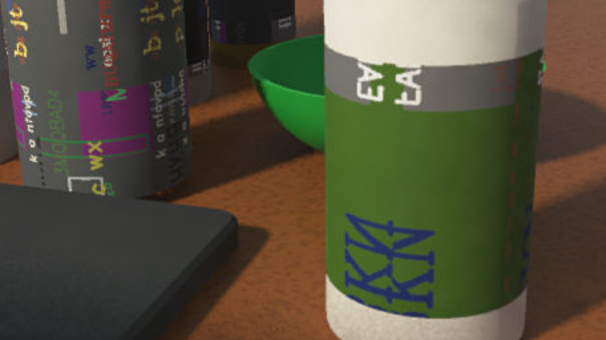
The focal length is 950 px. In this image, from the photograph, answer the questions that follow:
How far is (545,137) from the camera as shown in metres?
0.436

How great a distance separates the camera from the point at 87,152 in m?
0.347

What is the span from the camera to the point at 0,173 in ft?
1.319

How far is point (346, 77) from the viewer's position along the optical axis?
244 millimetres

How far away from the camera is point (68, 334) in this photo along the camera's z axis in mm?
254

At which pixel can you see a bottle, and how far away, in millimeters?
[432,104], 234 millimeters

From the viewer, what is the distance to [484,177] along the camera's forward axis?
0.243 metres

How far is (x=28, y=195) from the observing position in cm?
34.6

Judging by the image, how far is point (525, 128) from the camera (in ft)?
0.809

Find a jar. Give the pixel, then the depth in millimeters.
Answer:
(92, 5), 329 millimeters
